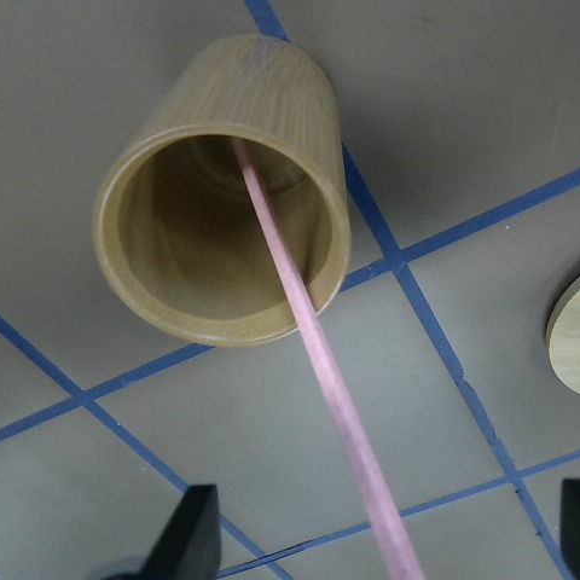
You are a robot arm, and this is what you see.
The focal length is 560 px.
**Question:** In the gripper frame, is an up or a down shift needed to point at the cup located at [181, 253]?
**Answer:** up

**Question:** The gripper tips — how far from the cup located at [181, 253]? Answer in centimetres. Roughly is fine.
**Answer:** 12 centimetres

